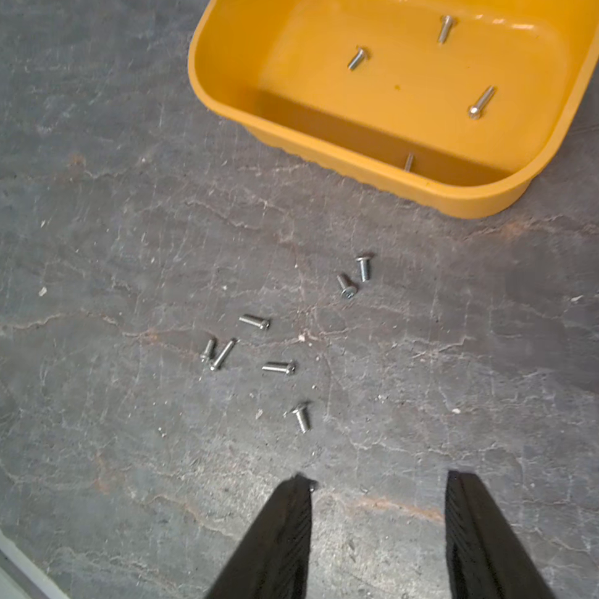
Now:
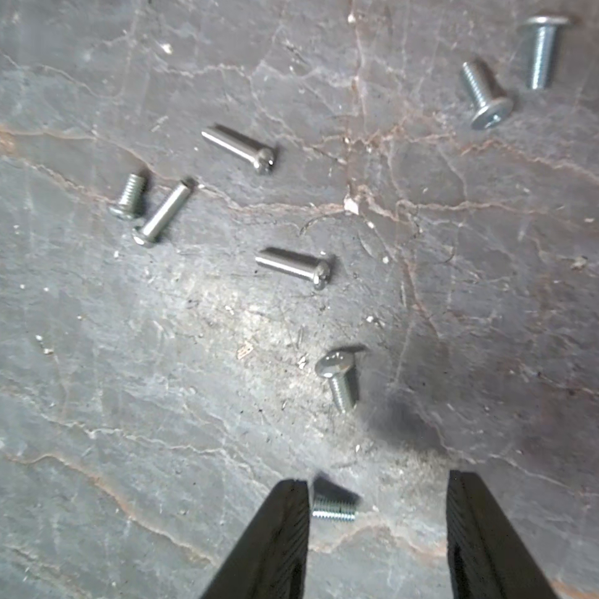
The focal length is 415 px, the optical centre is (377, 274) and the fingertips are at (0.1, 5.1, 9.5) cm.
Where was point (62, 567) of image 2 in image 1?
[160, 569]
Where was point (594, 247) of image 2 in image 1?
[399, 337]
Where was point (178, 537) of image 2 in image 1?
[225, 530]
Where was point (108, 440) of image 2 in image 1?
[191, 479]
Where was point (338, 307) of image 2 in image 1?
[299, 384]
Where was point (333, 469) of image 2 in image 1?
[303, 468]
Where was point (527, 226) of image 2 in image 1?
[372, 334]
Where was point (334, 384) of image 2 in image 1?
[298, 419]
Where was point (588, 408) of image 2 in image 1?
[410, 409]
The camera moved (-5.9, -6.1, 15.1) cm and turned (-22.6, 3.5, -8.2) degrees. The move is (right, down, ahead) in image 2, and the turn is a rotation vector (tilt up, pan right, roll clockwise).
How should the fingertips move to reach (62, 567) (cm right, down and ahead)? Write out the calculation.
In image 1: (160, 569)
Lens distortion: small
Without the rotation = (160, 569) rotated by (22.6, -3.5, 8.2) degrees = (139, 345)
Disparity in y = 345 − 567 = -222 px
Pixels from centre = 345 − 274 = 71 px
Depth = (focal length × move down − pixels from centre × move ahead) / disparity = (415 × (-6.1) − 71 × 15.1) / (-222) = (-2531.5 − 1072.1) / (-222) = -3603.6 / (-222) = 16.2 cm
Right of the camera ≈ -12.3 cm
Down from the camera ≈ 10.7 cm
From the fingertips = (right, down, depth) − fingertips = (-12.3, 10.7, 16.2) − (0.1, 5.1, 9.5) = (-12.4, 5.6, 6.7) cm
Would closing now pinch that exact spot? no
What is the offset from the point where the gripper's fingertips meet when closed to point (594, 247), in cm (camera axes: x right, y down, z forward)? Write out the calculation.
In image 1: (399, 337)
Lens distortion: small
Without the rotation = (399, 337) rotated by (22.6, -3.5, 8.2) degrees = (376, 172)
Disparity in x = 376 − 594 = -218 px
Pixels from centre = 376 − 377 = -1 px
Depth = (focal length × move right − pixels from centre × move ahead) / disparity = (415 × (-5.9) − (-1) × 15.1) / (-218) = (-2448.5 − (-15.1)) / (-218) = -2433.4 / (-218) = 11.2 cm
Right of the camera = (x − centre x) × depth / focal length = (594 − 377) × 11.2 / 415 = 5.9 cm
Down from the camera = (y − centre y) × depth / focal length = (247 − 274) × 11.2 / 415 = -0.7 cm
From the fingertips = (right, down, depth) − fingertips = (5.9, -0.7, 11.2) − (0.1, 5.1, 9.5) = (5.8, -5.8, 1.7) cm
Would closing now pinch that exact spot? no
